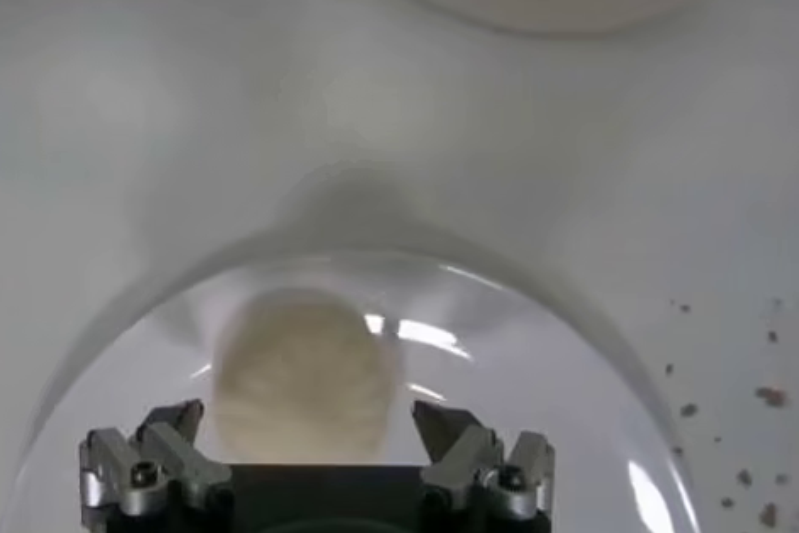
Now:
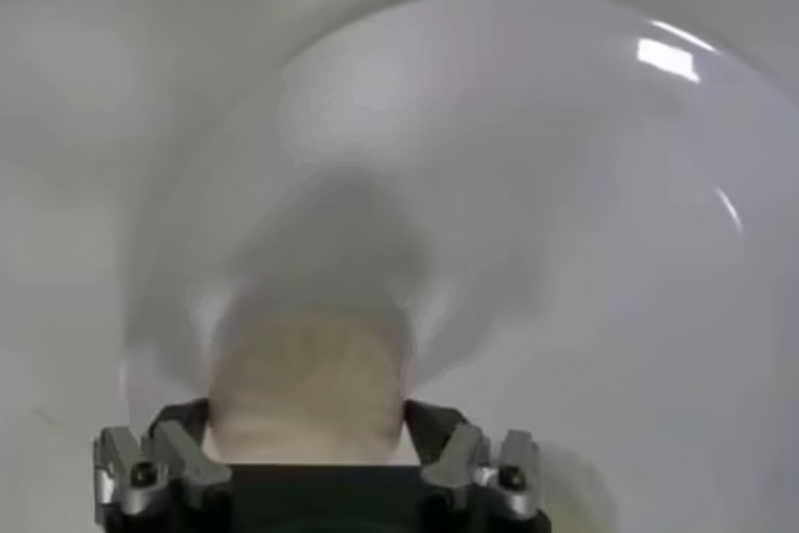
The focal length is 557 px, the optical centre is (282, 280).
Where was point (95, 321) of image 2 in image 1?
out of view
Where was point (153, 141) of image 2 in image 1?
[47, 347]
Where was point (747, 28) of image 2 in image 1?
[575, 263]
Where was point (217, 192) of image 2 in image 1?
[96, 406]
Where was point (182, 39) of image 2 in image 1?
[77, 257]
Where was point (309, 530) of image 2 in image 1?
on the gripper
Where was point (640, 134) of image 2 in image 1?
[479, 360]
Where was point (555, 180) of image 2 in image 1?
[405, 398]
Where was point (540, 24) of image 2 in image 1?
[386, 264]
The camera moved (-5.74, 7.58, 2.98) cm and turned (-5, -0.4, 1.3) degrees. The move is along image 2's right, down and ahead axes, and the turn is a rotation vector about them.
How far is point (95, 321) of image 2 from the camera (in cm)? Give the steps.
In image 1: out of view, so can't triangulate
Estimated depth ~ 25.5 cm
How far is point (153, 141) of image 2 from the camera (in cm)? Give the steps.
In image 1: (47, 347)
Lens distortion: small
Corrected for the turn = (47, 347) rotated by (5, 0.4, -1.3) degrees = (54, 303)
Shift in y = 303 - 141 = 162 px
Pixels from centre = 303 - 280 = 23 px
Depth = (focal length * move down - pixels from centre * move ahead) / shift = (557 * 7.58 - 23 * 2.98) / 162 = (4222.06 - 68.54) / 162 = 4153.52 / 162 = 25.6 cm
